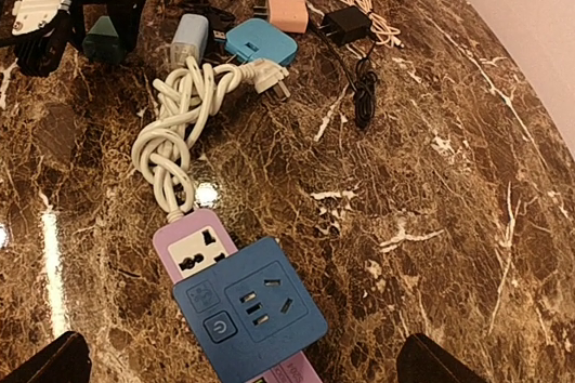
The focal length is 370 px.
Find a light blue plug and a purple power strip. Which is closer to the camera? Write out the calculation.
Light blue plug: pixel (260, 41), depth: about 35.8 cm
Purple power strip: pixel (192, 241), depth: about 24.4 cm
Depths: 24.4 < 35.8
Answer: purple power strip
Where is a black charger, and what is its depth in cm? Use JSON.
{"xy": [349, 22], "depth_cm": 37.9}
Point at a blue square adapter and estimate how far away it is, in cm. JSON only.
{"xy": [249, 312], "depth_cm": 17.1}
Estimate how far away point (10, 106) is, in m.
0.31
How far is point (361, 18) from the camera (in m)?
0.39
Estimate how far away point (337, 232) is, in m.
0.29
